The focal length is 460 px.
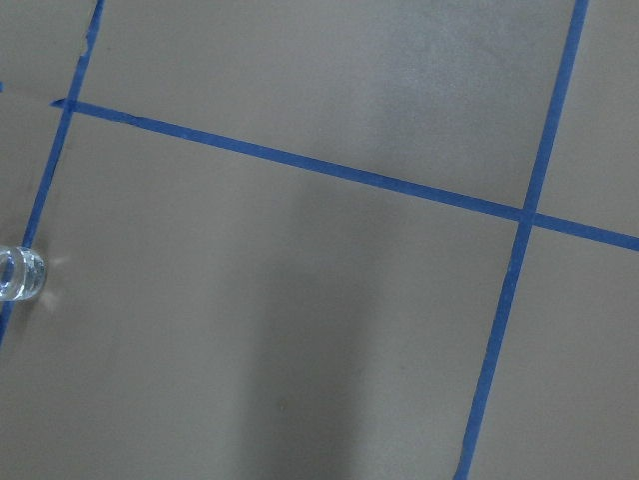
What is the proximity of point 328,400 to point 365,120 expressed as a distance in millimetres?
230

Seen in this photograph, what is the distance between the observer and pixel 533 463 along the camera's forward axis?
0.35 metres

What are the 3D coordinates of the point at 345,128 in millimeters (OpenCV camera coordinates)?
(21, -91, 384)

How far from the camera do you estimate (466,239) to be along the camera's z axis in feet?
1.20

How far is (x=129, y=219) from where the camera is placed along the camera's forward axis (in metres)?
0.40

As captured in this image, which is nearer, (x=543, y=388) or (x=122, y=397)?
(x=543, y=388)

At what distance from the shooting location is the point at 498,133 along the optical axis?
0.37 m

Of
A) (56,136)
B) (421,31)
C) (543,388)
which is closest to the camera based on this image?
(543,388)

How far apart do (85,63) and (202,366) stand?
11.36 inches

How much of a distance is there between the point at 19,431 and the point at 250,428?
0.669ft

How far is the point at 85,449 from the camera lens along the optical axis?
0.39m

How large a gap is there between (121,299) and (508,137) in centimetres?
34.8

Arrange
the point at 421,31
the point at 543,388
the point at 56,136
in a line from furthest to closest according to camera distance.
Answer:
the point at 56,136
the point at 421,31
the point at 543,388

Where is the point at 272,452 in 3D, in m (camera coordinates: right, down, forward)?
(-0.039, 0.172, 0.372)

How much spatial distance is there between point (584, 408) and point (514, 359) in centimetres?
6.2

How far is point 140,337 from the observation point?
39.0 cm

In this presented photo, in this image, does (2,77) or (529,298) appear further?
(2,77)

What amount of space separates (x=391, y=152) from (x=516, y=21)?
0.15m

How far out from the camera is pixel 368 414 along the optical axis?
0.37 m

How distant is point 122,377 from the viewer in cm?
39.0

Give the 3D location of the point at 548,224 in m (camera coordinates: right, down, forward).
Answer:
(0.178, -0.011, 0.361)

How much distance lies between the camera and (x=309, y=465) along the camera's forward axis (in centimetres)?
36.8

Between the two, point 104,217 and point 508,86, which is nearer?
point 508,86
